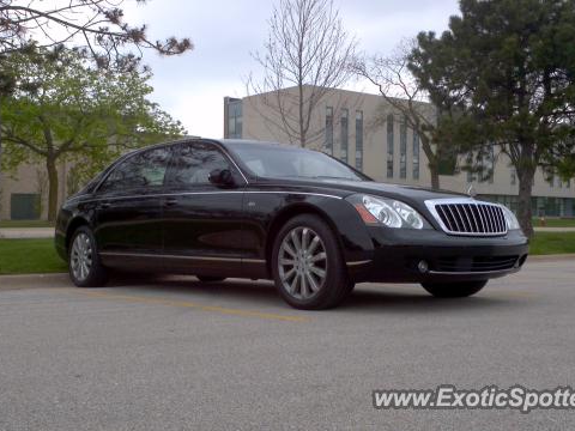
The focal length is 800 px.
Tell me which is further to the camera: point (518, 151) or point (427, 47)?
point (427, 47)

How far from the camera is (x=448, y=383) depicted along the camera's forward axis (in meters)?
4.04

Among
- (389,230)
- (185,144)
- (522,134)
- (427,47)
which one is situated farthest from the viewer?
(427,47)

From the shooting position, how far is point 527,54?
26.2 metres

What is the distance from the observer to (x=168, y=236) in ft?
27.0

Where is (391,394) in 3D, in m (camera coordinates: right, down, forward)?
(0.50, 0.86, 3.84)

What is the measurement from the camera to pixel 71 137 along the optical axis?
37.6 m

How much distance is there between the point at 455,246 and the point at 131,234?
12.3 ft

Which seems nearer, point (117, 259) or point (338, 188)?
point (338, 188)

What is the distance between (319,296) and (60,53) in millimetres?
9281

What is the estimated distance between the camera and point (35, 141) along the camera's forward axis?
129ft

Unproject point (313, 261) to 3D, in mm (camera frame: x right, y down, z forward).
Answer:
(217, 390, 6737)

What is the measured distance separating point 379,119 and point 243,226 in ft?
145

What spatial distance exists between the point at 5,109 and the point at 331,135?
748 inches

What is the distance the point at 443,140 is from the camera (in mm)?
28498

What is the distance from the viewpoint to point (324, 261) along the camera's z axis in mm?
6679

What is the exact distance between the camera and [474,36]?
90.1ft

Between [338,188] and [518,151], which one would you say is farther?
[518,151]

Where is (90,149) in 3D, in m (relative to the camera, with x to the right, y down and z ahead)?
(-9.72, -3.28, 39.18)

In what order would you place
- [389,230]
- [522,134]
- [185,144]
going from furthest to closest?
[522,134]
[185,144]
[389,230]

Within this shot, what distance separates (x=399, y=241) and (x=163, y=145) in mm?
3519

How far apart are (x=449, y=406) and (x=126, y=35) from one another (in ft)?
38.0

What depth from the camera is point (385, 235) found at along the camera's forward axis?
21.1ft
